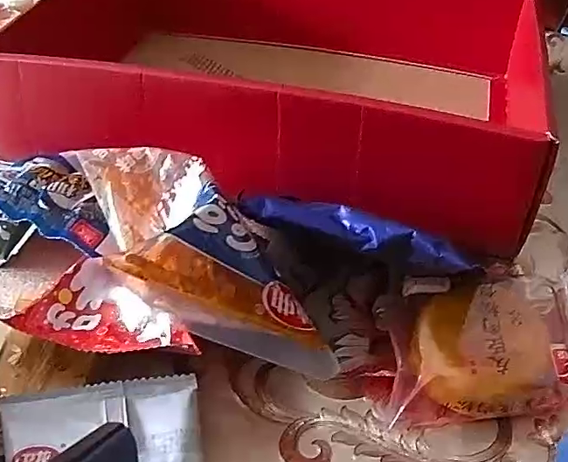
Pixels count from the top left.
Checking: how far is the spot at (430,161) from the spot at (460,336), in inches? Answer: About 3.1 in.
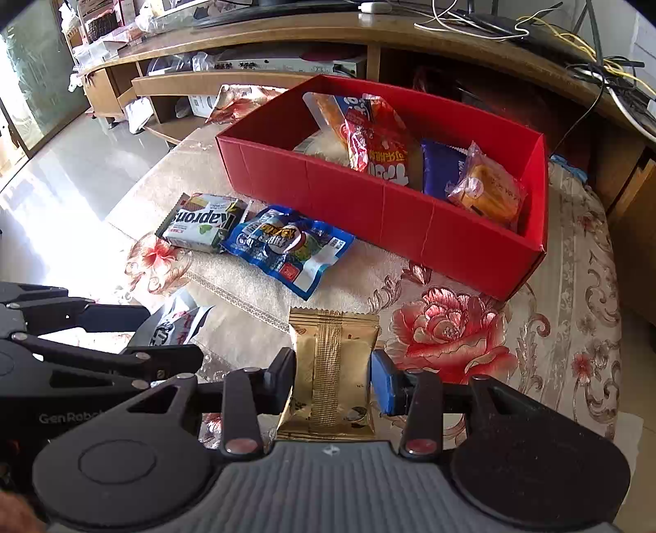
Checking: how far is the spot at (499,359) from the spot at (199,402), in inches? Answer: About 7.8 in.
